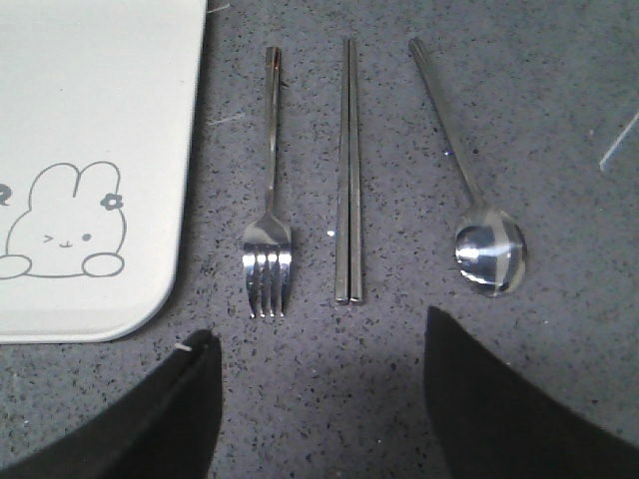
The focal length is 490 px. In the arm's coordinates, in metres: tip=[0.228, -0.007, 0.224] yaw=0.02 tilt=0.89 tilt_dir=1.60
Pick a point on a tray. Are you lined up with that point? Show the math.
Tray: at (91, 149)
Where the gripper would land if lowered straight down: (334, 434)
Error right in the image ≈ -0.135 m
Error up in the image ≈ 0.154 m
Image right, in the arm's axes = (cos(yaw), sin(yaw)) = (cos(0.02), sin(0.02)) = (1.000, 0.020)
Image up, in the arm's axes = (-sin(yaw), cos(yaw)) = (-0.020, 1.000)
Move = error right * image right + error up * image up = -0.135 * (1.000, 0.020) + 0.154 * (-0.020, 1.000) = (-0.138, 0.151) m
Goal = tip + move = (0.228, -0.007) + (-0.138, 0.151) = (0.090, 0.144) m
Length of the move = sqrt((-0.138)^2 + 0.151^2) = 0.205 m
Lined up (within 0.02 m)? 0.205 >= 0.02, so no
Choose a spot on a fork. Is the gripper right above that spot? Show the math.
Fork: at (269, 199)
Where the gripper would land if lowered straight down: (334, 434)
Error right in the image ≈ -0.032 m
Error up in the image ≈ 0.117 m
Image right, in the arm's axes = (cos(yaw), sin(yaw)) = (cos(0.02), sin(0.02)) = (1.000, 0.020)
Image up, in the arm's axes = (-sin(yaw), cos(yaw)) = (-0.020, 1.000)
Move = error right * image right + error up * image up = -0.032 * (1.000, 0.020) + 0.117 * (-0.020, 1.000) = (-0.034, 0.116) m
Goal = tip + move = (0.228, -0.007) + (-0.034, 0.116) = (0.194, 0.109) m
Length of the move = sqrt((-0.034)^2 + 0.116^2) = 0.121 m
Lined up (within 0.02 m)? 0.121 >= 0.02, so no
